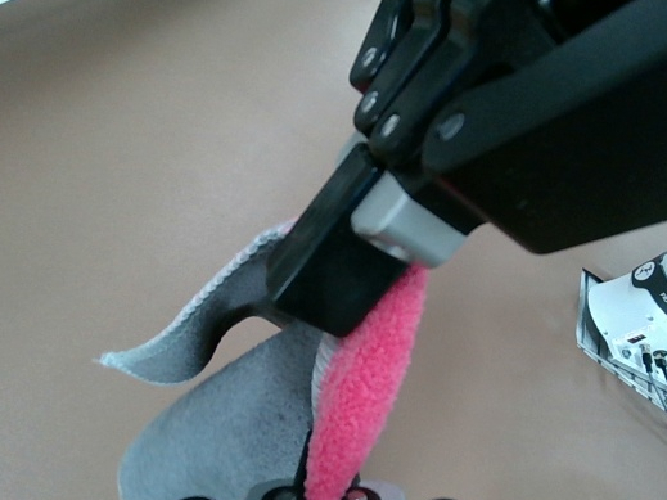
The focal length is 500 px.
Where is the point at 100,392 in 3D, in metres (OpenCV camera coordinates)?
(-0.207, 0.128, 0.450)

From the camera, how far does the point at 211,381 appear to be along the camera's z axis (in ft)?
0.59

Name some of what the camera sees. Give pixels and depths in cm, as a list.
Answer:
- towel (366, 395): 12.6 cm

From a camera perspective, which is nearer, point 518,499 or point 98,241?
point 98,241

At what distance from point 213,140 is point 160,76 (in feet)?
0.38

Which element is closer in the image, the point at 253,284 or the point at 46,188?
the point at 253,284

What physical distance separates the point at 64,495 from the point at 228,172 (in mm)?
392

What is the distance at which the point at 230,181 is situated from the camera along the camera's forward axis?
640 mm

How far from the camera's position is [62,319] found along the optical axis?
46.9 centimetres

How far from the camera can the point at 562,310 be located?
0.81m

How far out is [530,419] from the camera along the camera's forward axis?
2.138 ft

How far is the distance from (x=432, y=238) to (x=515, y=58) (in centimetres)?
3.9

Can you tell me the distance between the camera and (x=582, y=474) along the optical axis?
64.1 cm

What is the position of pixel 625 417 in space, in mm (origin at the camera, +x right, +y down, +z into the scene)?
(457, 262, 738)

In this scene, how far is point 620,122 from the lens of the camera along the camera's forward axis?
73 millimetres

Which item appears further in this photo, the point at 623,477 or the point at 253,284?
the point at 623,477

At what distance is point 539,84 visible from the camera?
0.08m
